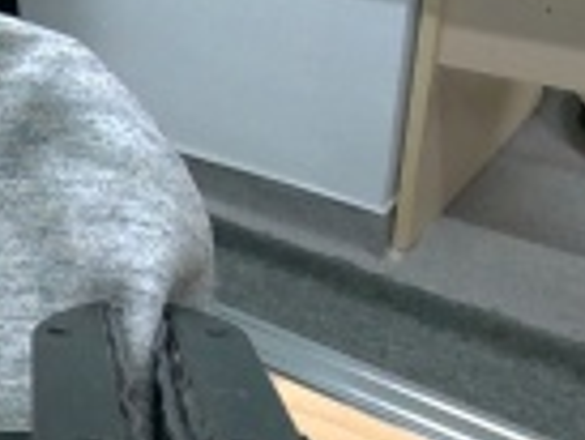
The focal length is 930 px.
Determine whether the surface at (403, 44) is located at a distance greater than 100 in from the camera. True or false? False
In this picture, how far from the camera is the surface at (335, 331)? 1.404 m
